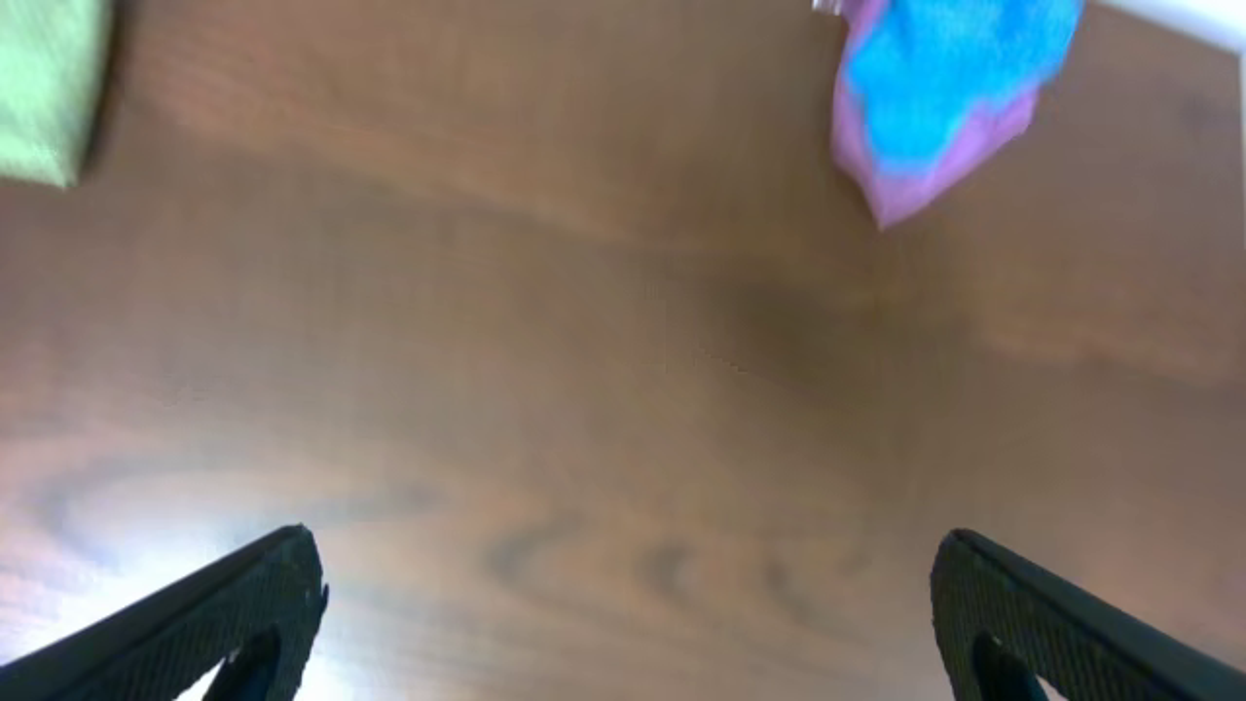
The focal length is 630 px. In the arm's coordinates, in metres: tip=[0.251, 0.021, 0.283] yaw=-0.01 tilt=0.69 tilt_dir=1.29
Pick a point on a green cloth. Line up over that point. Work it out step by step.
Green cloth: pixel (32, 45)
Going straight down, the gripper lands at: (512, 519)
Error right in the image ≈ -0.268 m
Error up in the image ≈ 0.247 m
Image right, in the arm's axes = (cos(yaw), sin(yaw)) = (cos(-0.01), sin(-0.01)) = (1.000, -0.010)
Image up, in the arm's axes = (-sin(yaw), cos(yaw)) = (0.010, 1.000)
Move = error right × image right + error up × image up = -0.268 × (1.000, -0.010) + 0.247 × (0.010, 1.000) = (-0.266, 0.250) m
Target = tip + move = (0.251, 0.021) + (-0.266, 0.250) = (-0.015, 0.271) m
Distance to move = √((-0.266)² + 0.250²) = 0.365 m
Lined up before the move (within 0.02 m)? 0.365 ≥ 0.02, so no
